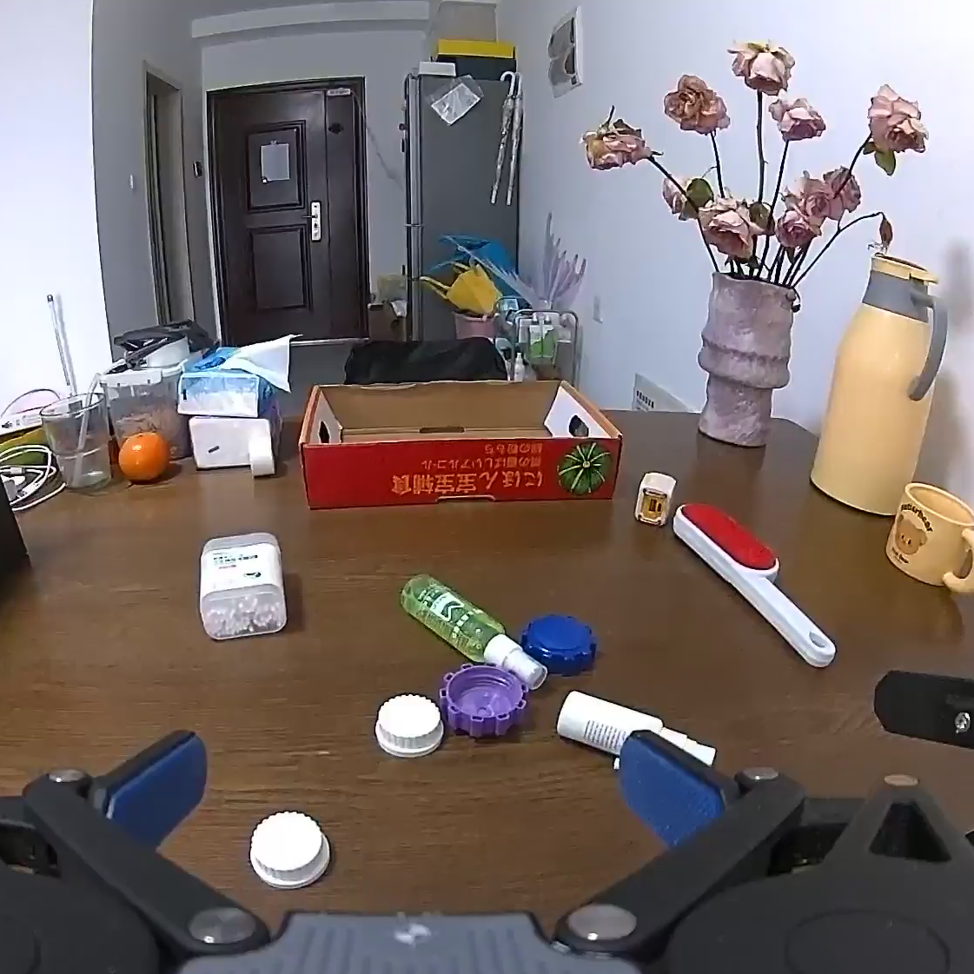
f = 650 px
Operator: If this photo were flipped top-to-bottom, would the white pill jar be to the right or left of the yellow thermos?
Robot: left
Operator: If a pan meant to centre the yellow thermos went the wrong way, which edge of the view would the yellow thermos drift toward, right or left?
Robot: right
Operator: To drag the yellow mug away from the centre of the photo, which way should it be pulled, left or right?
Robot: right
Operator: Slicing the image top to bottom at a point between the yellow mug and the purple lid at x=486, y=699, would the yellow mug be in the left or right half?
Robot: right
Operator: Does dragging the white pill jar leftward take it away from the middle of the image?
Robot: yes
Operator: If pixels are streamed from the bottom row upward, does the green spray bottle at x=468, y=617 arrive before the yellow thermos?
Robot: yes
